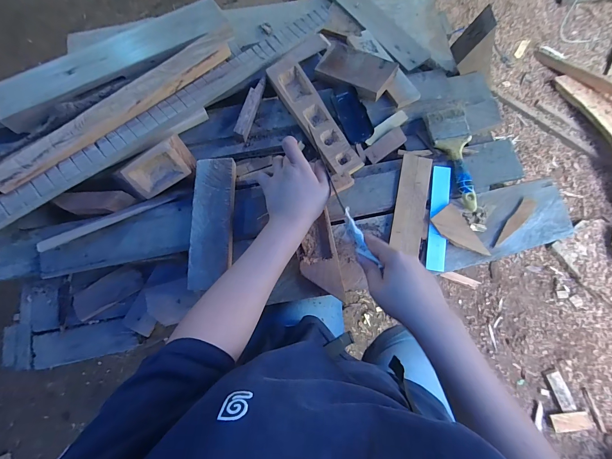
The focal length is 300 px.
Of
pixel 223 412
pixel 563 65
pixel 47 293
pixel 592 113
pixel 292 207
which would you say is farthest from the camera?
pixel 563 65

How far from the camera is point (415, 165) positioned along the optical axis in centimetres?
54.7

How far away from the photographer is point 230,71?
1.892 feet

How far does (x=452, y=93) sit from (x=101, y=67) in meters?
0.696

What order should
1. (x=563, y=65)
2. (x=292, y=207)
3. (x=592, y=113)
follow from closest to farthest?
(x=292, y=207), (x=592, y=113), (x=563, y=65)

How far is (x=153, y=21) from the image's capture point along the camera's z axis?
649 mm

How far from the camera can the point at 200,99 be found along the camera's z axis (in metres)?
0.558

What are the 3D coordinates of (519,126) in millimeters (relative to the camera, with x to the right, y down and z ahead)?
(996, -480, 1407)

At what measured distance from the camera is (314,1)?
2.324ft

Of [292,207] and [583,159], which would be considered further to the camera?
[583,159]

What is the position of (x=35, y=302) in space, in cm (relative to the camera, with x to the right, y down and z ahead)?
(-49.6, 13.5, 55.6)

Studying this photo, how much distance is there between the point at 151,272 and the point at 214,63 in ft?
1.339

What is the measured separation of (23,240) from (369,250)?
60.0 centimetres

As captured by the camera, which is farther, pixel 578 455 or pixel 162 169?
pixel 578 455

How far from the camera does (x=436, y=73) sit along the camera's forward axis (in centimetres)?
61.9

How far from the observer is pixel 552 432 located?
1.058m

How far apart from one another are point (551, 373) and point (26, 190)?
157.9 centimetres

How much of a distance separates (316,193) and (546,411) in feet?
4.140

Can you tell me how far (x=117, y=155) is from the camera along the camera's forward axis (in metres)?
0.511

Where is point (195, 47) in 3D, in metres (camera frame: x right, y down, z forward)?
(-0.203, -0.336, 0.557)

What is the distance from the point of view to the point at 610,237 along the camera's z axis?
1181 millimetres

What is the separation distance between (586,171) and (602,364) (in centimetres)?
79.6
